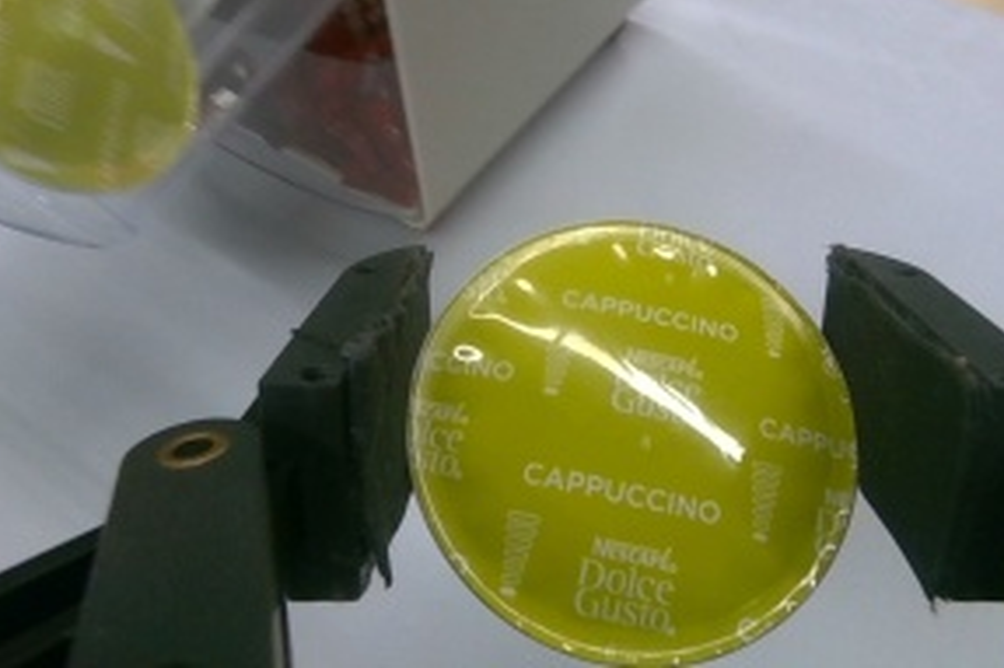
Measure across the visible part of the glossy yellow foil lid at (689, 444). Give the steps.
True span ≈ 4.9 cm
Edge pixels: (411, 444), (855, 444)
Apparent span = 855 - 411 = 444 px
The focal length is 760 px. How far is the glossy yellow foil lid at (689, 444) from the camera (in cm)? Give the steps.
Distance from the camera = focal length × true span / apparent span = 760 × 4.9 / 444 = 8.4 cm
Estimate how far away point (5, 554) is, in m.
0.190
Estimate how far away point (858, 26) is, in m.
0.334
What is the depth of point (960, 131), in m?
0.294
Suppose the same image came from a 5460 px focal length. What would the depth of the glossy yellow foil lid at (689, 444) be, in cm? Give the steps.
Distance from the camera = focal length × true span / apparent span = 5460 × 4.9 / 444 = 60.3 cm
